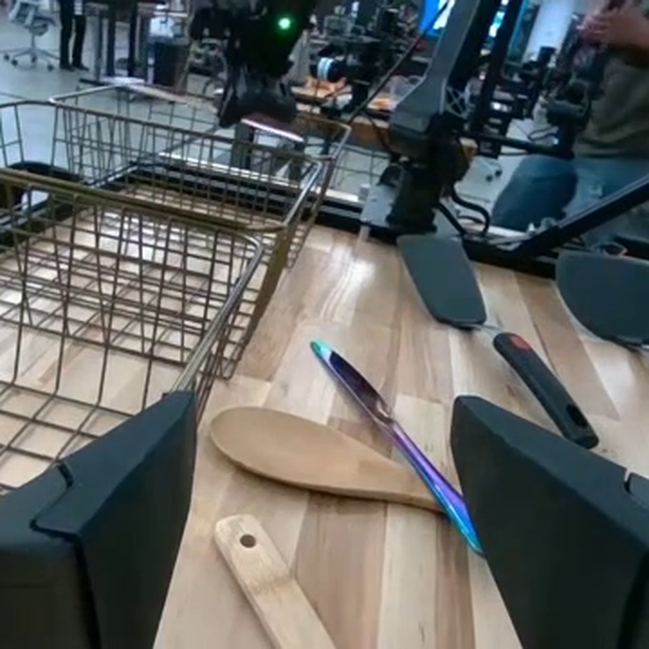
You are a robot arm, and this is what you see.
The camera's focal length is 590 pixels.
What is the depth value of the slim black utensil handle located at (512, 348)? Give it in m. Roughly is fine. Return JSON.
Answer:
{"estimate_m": 0.48}
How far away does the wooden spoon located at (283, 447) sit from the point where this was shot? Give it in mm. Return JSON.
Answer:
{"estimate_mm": 358}
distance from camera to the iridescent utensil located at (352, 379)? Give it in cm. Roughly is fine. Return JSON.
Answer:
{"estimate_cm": 44}
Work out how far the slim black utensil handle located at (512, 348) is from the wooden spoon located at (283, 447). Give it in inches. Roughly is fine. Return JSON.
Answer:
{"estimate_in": 9}
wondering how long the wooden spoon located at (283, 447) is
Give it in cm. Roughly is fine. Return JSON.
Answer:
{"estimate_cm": 14}
